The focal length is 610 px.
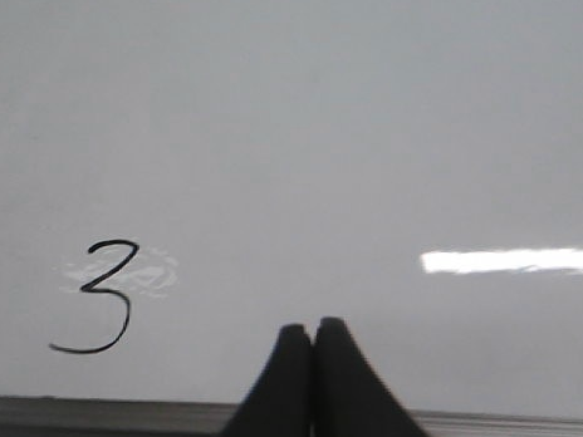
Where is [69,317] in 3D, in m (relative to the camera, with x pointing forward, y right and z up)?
(0.423, -0.148, -0.066)

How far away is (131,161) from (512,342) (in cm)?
26.7

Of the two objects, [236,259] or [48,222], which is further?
[48,222]

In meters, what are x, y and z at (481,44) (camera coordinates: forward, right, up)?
(0.356, 0.112, 0.102)

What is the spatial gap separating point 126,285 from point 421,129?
8.50 inches

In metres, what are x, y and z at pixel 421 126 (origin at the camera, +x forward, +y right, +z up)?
(0.363, 0.078, 0.055)

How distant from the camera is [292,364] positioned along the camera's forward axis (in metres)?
0.096

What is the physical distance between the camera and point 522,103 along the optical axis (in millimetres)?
346

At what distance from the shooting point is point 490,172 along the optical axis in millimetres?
348

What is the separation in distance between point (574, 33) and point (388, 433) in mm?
329

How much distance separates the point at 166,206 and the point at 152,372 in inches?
4.19

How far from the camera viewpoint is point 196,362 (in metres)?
0.392

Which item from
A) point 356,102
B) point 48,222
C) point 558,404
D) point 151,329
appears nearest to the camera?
point 558,404

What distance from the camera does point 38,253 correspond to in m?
0.436

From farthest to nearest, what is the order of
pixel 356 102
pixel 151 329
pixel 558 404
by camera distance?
1. pixel 151 329
2. pixel 356 102
3. pixel 558 404

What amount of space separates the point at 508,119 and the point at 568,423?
6.60 inches

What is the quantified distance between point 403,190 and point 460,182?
0.033m

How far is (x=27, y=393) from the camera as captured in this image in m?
0.427

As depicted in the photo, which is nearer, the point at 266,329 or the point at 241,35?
the point at 266,329

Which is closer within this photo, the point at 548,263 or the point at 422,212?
the point at 548,263

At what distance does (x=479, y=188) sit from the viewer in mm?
349

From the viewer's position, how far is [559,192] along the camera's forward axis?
33.6 centimetres

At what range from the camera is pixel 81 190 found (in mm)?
431
